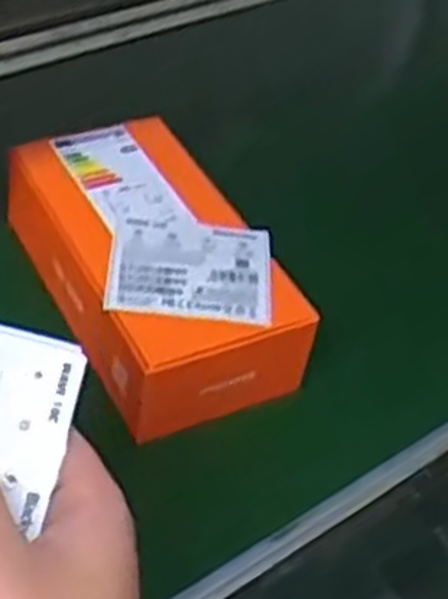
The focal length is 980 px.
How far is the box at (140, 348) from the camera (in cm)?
56.1
